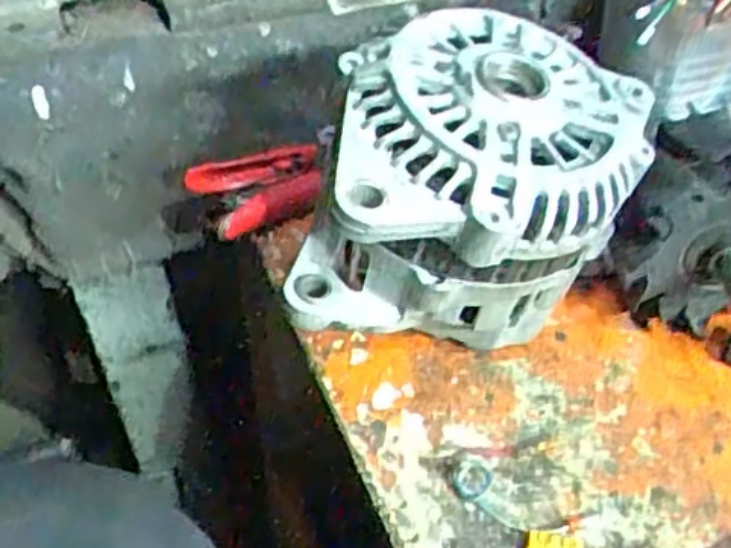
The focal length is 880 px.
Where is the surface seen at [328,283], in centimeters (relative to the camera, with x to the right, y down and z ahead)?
(-1.7, 0.4, 41.4)

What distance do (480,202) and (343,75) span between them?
3.51 inches

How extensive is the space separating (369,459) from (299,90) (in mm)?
248

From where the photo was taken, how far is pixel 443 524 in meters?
0.38

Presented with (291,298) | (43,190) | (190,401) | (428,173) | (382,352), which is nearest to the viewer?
(428,173)

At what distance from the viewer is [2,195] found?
0.55 metres

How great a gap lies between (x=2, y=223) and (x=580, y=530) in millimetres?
403

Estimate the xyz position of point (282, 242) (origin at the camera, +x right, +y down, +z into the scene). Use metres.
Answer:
(-0.048, -0.019, 0.518)

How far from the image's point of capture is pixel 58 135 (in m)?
0.52

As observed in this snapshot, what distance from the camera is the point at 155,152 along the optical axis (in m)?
0.54

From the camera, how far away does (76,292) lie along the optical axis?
601mm

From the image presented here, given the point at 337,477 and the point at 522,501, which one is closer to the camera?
the point at 522,501

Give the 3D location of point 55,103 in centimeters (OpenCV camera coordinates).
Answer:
(-18.0, -9.8, 51.4)

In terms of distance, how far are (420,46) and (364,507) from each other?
462 mm

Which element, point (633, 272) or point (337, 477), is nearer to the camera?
point (633, 272)

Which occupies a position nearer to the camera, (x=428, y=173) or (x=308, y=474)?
(x=428, y=173)

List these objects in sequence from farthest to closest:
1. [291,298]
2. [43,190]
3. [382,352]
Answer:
[43,190]
[382,352]
[291,298]

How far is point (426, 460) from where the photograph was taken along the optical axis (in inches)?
15.99

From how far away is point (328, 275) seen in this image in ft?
1.36

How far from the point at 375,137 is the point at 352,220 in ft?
0.16

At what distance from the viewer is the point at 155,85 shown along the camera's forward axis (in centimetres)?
52.6

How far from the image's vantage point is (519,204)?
1.176ft

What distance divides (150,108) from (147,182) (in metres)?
0.05
